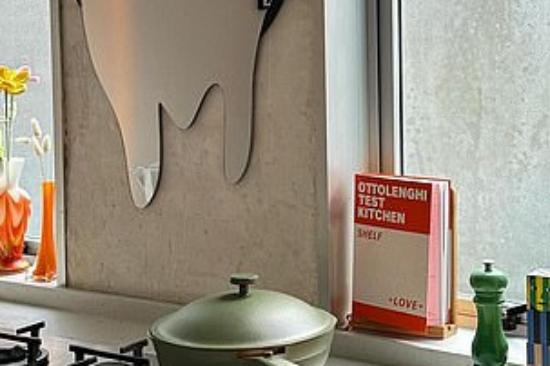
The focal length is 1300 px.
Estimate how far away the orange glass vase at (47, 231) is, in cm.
285.4
